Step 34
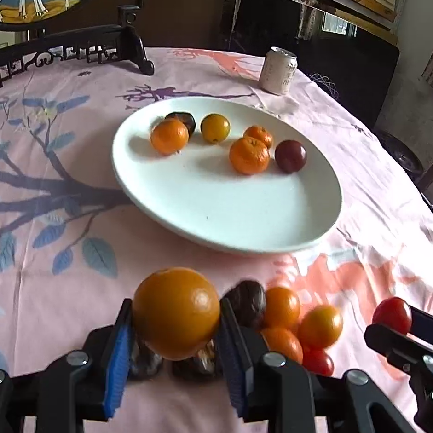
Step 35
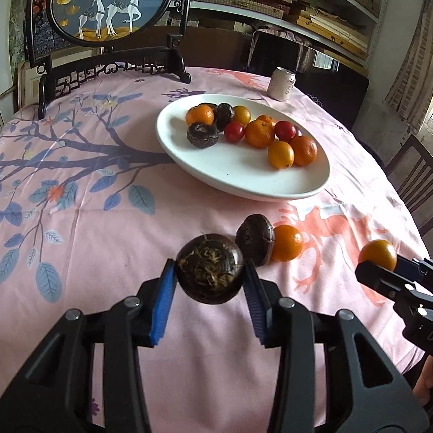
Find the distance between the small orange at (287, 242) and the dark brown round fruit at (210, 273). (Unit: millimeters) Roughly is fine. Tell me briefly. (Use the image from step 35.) Approximately 95 mm.
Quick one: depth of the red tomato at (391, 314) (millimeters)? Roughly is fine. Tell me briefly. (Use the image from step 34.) Maybe 132 mm.
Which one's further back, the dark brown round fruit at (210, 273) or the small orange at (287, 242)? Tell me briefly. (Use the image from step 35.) It's the small orange.
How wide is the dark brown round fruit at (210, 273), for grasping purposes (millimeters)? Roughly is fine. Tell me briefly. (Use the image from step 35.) I'd put it at 38 mm.
